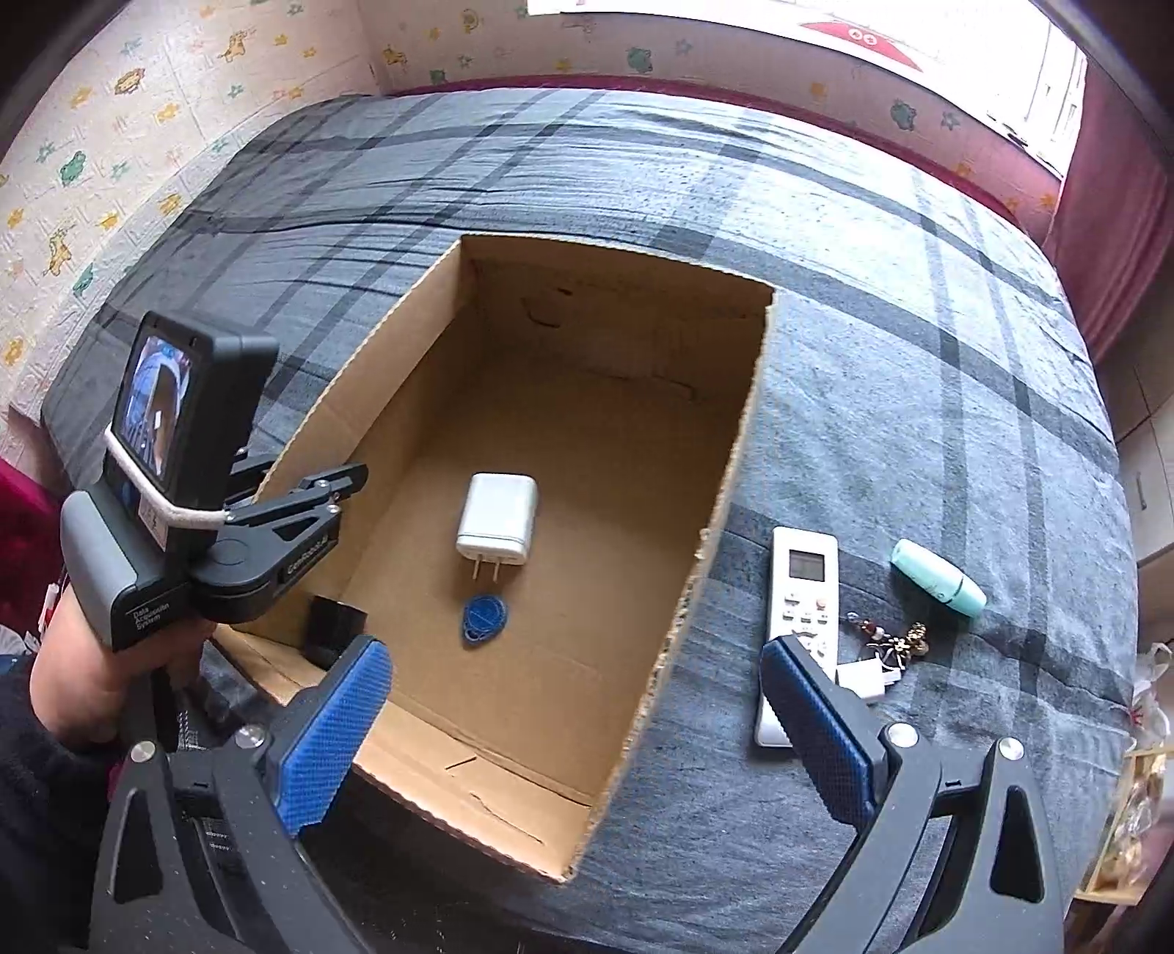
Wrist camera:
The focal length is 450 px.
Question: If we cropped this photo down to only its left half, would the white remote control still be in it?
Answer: No.

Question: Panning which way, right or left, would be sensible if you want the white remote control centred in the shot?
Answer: Right.

